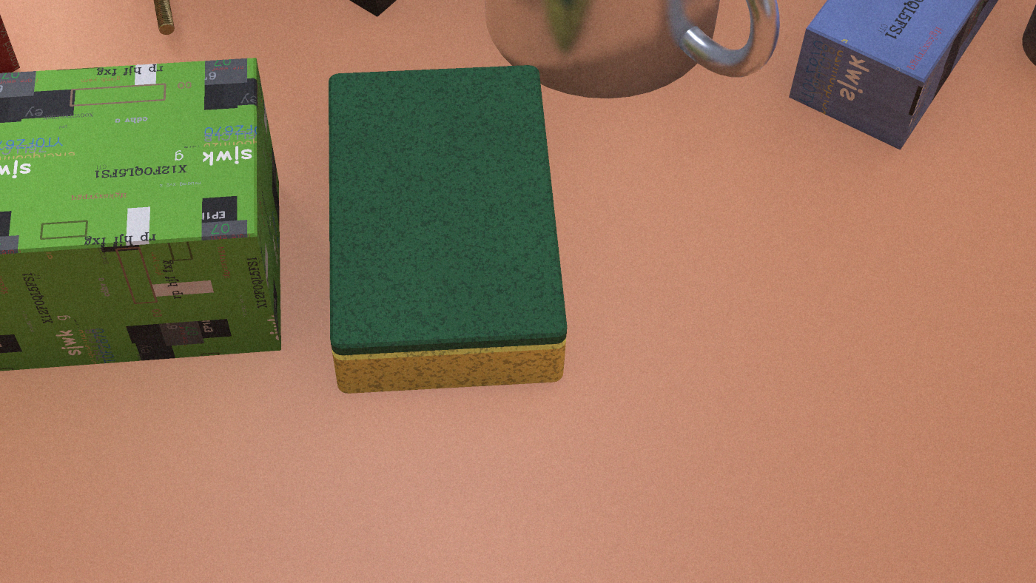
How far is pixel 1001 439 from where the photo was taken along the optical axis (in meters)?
0.490

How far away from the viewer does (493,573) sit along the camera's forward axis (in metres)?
0.461

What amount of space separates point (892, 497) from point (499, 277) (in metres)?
0.142

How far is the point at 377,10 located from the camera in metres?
0.582

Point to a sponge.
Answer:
(442, 231)

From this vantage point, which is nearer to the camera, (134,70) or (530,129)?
(134,70)

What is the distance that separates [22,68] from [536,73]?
19.7 centimetres

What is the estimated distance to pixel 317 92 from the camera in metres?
0.567

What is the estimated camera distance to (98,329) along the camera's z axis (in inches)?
18.98

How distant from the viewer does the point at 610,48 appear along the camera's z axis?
545 mm

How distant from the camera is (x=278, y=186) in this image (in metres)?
0.540

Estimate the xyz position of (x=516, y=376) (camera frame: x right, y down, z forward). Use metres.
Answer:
(0.000, 0.027, 0.492)

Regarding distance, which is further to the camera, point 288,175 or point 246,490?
point 288,175

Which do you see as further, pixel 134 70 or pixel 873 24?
pixel 873 24

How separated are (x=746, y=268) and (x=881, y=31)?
9.8 cm

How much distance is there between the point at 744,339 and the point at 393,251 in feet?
0.399

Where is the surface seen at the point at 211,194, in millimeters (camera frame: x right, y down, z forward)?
(-92, -29, 457)

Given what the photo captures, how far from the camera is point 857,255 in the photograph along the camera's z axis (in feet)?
1.738
